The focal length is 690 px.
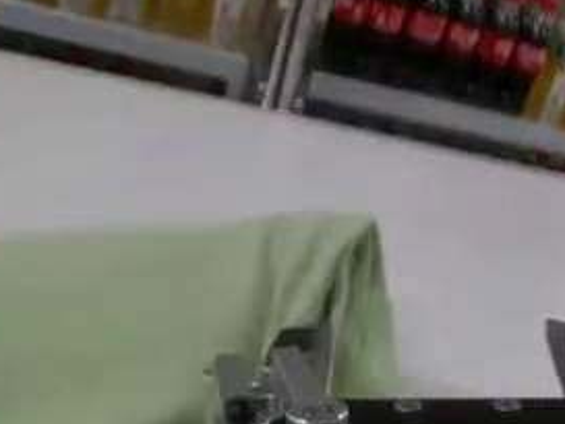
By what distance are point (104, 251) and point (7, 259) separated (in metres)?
0.04

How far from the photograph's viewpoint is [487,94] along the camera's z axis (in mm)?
1204

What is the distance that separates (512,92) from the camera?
1214 millimetres

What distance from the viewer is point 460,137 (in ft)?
4.63

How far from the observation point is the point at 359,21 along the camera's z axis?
1.11 meters

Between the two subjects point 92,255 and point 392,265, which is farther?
point 392,265

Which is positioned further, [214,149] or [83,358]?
[214,149]

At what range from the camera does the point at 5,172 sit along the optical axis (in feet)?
1.37

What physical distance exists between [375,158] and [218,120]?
5.64 inches

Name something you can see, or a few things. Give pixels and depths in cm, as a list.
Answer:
- green shirt (9, 340): 28.4 cm

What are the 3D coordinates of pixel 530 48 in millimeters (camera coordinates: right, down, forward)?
(447, -295, 1168)

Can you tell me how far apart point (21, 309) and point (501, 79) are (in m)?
1.07

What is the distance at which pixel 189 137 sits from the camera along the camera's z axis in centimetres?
53.7

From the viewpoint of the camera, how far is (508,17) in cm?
114.4

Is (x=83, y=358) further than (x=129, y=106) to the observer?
No

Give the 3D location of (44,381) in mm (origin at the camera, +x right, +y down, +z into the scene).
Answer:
(-84, 61, 268)

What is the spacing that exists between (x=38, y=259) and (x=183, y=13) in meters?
0.81

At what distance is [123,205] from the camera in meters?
0.42
